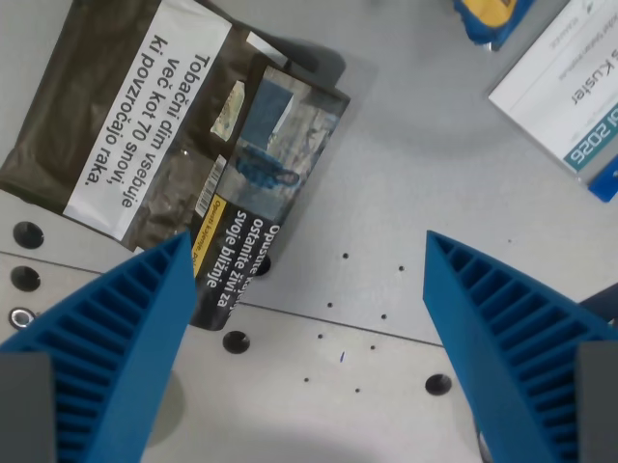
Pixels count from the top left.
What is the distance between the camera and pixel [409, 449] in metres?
About 0.428 m.
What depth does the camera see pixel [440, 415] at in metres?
About 0.415 m.
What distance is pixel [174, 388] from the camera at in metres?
About 0.402 m.
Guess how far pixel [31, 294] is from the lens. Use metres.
About 0.369 m.
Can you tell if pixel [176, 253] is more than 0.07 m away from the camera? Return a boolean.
True
